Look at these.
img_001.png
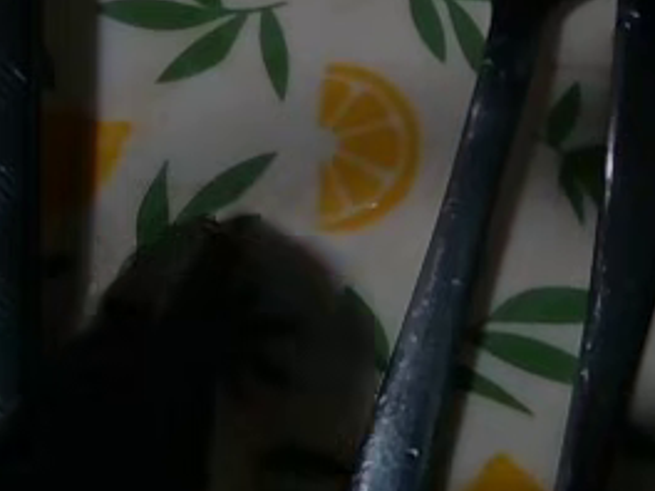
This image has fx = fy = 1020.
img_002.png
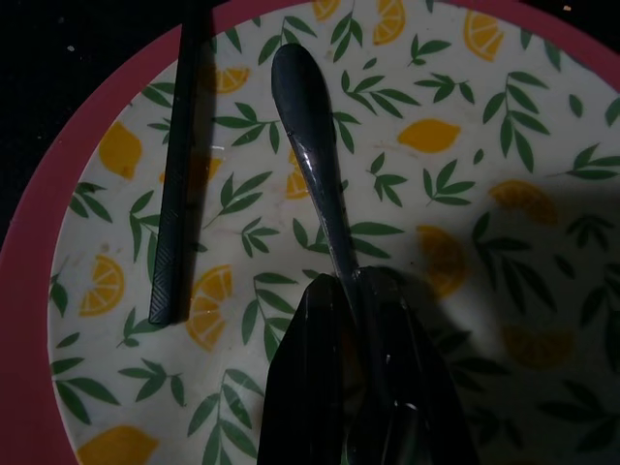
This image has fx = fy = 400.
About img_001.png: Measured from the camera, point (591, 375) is 11 centimetres away.
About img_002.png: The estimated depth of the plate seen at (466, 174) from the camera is 13 centimetres.
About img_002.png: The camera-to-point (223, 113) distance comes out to 14 centimetres.
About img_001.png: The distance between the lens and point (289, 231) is 12 centimetres.
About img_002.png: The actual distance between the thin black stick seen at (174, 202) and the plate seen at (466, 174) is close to 9 centimetres.
